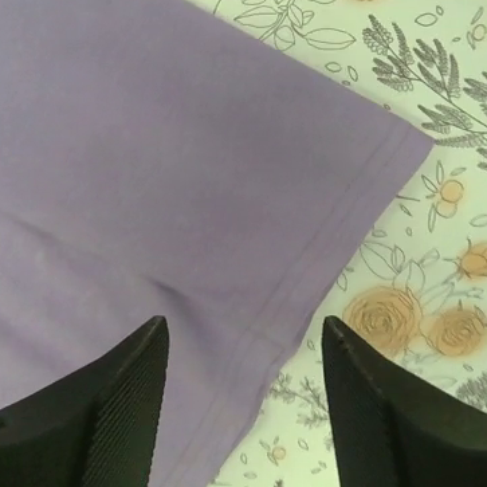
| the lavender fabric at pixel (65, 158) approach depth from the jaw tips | 4 inches |
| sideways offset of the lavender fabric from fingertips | 3 inches to the left |
